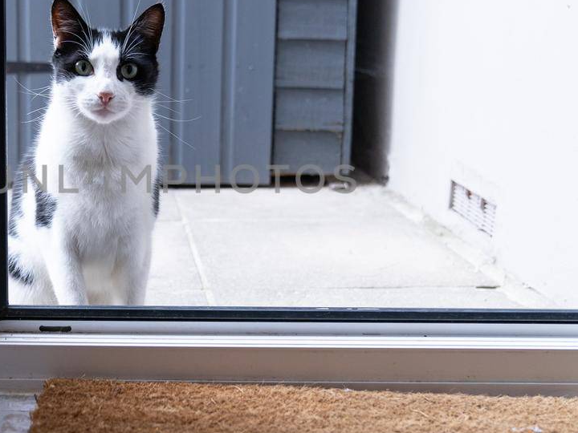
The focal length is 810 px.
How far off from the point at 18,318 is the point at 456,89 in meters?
1.85

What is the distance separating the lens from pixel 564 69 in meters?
1.94

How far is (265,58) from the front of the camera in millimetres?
3269

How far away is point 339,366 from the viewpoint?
111 cm

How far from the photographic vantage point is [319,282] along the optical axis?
2.13 metres

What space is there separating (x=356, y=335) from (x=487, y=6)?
154 cm

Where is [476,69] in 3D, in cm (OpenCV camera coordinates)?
(54, -44, 247)

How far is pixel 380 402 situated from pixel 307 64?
7.95 ft

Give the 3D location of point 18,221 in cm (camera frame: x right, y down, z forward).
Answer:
(-59, 1, 171)

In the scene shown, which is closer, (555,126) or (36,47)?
(555,126)

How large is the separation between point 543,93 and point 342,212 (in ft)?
3.24

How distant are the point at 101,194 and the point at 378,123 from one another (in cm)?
213

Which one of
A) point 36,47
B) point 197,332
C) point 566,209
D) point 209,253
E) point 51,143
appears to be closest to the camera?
point 197,332

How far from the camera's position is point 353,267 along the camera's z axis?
227cm

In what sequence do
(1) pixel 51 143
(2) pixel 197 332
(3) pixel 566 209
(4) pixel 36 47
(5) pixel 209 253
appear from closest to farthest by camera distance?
(2) pixel 197 332
(1) pixel 51 143
(3) pixel 566 209
(5) pixel 209 253
(4) pixel 36 47

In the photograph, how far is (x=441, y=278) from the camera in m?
2.21

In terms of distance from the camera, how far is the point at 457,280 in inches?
86.6

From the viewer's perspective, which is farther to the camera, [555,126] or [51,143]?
[555,126]

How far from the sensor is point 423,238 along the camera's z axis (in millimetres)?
2582

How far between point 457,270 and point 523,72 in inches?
21.5

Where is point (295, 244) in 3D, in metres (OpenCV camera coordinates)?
(0.01, 0.08, 2.46)

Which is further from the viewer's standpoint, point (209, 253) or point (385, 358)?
point (209, 253)

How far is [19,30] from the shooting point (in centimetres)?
306
